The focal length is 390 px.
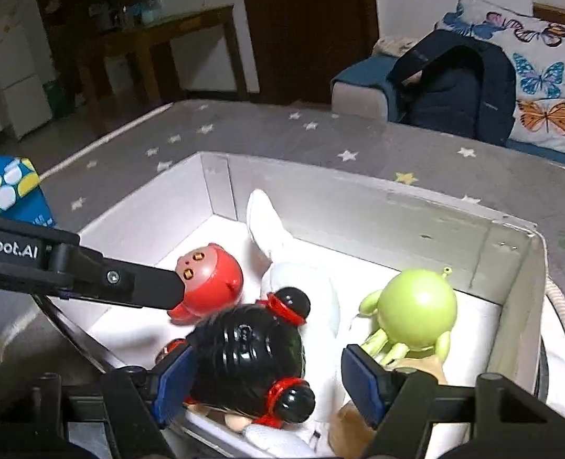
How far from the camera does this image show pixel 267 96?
2.504 meters

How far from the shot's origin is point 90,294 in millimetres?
144

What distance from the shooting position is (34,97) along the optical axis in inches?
135.24

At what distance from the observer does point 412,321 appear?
0.202 meters

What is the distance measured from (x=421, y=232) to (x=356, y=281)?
0.060 m

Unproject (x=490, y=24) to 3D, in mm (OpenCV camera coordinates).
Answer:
(815, -814, 1220)

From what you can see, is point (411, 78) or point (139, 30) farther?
point (139, 30)

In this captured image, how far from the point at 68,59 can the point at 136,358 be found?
4400mm

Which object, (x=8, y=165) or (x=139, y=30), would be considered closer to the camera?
(x=8, y=165)

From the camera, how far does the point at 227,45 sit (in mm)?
2370

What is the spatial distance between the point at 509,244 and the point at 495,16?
1.516 meters

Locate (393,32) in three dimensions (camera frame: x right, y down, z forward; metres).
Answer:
(0.567, -1.008, 1.757)

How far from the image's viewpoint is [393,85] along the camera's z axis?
1132 millimetres

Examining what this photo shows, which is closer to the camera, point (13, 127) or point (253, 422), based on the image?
point (253, 422)

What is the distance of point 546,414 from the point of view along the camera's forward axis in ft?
0.202

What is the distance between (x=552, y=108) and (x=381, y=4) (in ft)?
3.381

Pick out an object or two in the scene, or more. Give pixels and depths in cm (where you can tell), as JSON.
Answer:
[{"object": "white box", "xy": [373, 208], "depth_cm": 26.9}, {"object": "backpack", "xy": [451, 88], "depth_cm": 107.2}, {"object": "tan plush", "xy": [351, 424]}]

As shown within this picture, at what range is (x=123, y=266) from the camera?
0.513 feet
